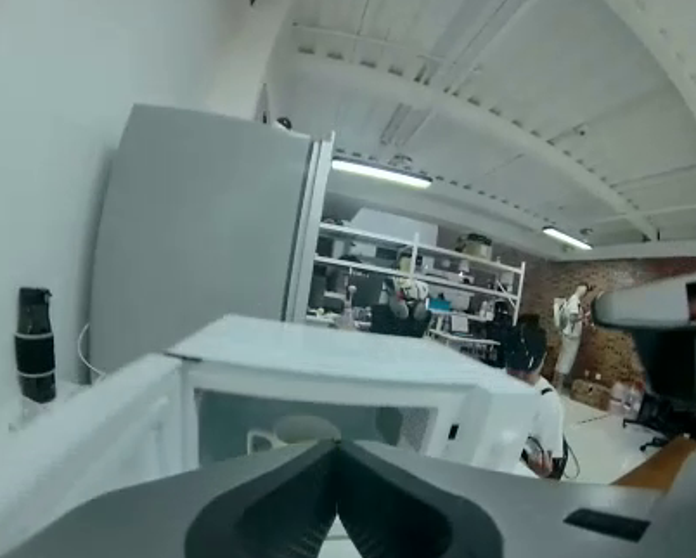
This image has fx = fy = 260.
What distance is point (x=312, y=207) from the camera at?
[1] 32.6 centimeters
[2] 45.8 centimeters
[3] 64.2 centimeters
3
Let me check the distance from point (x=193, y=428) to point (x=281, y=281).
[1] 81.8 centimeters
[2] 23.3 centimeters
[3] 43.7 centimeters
3
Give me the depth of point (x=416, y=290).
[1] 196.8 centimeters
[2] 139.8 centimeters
1
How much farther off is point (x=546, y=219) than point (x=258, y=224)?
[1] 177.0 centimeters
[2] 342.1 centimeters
2
